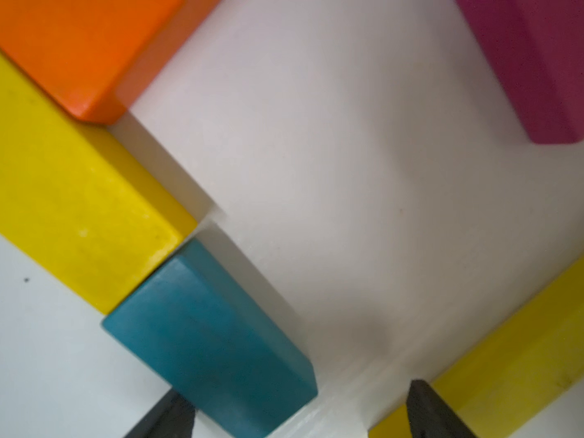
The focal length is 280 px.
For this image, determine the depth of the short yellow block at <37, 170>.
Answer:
Approx. 6 cm
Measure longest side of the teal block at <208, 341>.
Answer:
Approx. 6 cm
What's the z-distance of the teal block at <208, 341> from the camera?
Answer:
Approx. 8 cm
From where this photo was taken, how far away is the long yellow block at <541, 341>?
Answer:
Approx. 10 cm
